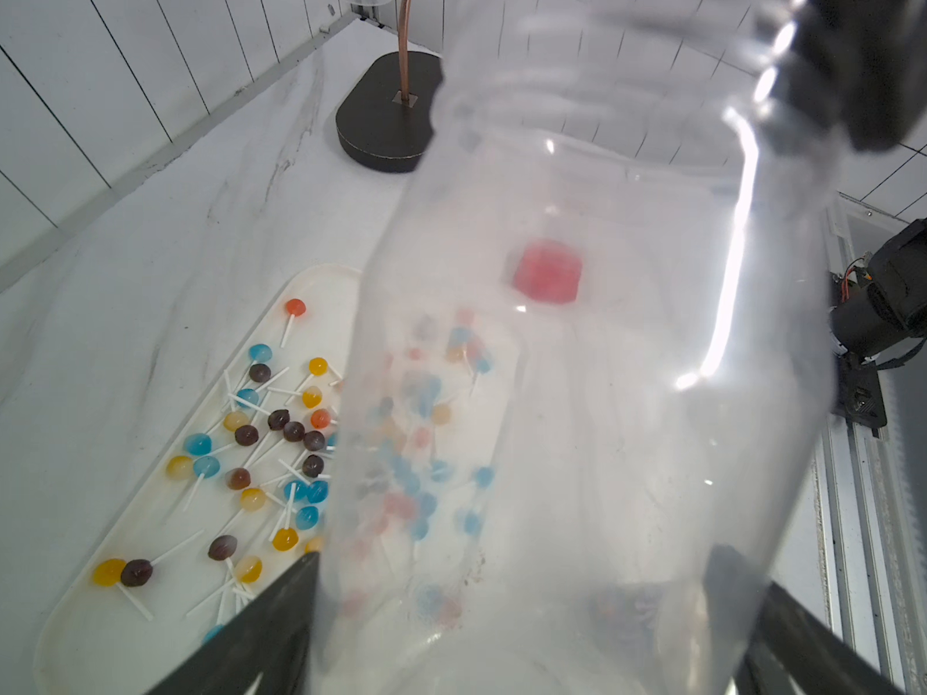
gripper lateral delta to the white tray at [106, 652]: Left 229 mm.
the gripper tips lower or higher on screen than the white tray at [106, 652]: Higher.
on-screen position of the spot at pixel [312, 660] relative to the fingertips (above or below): Below.
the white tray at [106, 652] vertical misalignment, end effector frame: Down 153 mm.
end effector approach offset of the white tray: 61 mm.
